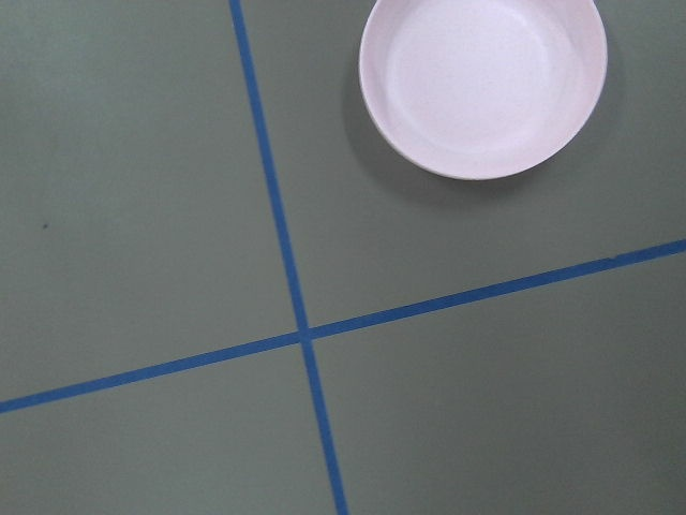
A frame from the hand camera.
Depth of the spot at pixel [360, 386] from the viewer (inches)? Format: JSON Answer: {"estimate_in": 17.3}
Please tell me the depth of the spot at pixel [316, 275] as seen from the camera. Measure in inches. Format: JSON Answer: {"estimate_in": 17.5}
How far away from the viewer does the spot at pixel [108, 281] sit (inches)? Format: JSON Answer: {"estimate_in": 18.2}
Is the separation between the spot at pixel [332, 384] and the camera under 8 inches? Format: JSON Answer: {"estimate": false}
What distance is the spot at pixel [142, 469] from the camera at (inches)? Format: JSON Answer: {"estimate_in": 17.9}
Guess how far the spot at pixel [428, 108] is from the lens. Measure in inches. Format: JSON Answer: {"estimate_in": 17.1}
